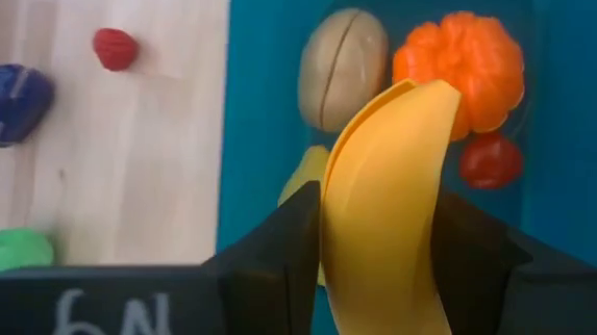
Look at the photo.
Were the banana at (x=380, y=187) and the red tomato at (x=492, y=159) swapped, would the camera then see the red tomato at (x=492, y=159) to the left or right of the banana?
Left.

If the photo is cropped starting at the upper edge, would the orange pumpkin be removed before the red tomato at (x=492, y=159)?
Yes.

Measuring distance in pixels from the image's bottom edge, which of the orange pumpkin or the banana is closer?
The banana.

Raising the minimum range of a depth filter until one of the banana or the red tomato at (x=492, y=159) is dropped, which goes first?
The banana.

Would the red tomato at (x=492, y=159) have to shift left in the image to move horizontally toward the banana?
Yes.

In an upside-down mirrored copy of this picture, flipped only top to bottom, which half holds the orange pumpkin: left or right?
Right.

